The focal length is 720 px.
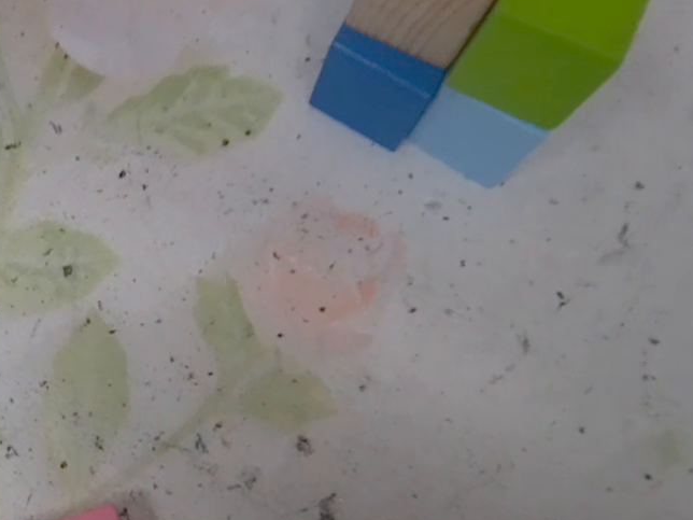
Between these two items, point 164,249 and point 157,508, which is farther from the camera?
point 164,249

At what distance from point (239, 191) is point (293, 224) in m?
0.019

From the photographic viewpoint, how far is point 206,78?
0.240 meters

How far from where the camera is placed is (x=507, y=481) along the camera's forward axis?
8.87 inches

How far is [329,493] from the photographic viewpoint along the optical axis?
0.694ft

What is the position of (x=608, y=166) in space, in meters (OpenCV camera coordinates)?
(0.070, -0.023, 0.261)

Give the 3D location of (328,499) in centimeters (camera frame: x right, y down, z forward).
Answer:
(-0.5, 6.4, 21.1)

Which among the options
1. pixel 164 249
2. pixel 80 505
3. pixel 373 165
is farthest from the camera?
pixel 373 165

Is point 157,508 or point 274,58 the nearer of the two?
point 157,508

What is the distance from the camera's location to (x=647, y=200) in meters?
0.261

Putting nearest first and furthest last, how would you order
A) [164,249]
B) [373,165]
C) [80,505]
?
1. [80,505]
2. [164,249]
3. [373,165]

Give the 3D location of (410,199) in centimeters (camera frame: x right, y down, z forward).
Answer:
(1.6, -1.5, 24.4)

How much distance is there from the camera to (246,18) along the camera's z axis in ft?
0.818

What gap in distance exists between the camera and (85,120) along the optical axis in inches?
8.91

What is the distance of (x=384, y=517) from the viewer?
21.3 cm

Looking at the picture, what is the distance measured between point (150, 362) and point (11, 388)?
1.68 inches

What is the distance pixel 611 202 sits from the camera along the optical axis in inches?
10.16

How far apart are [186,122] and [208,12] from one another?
36 mm

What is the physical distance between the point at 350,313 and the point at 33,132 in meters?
0.112

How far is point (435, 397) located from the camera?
227mm

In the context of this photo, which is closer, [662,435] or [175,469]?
[175,469]

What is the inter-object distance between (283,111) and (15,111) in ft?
0.279
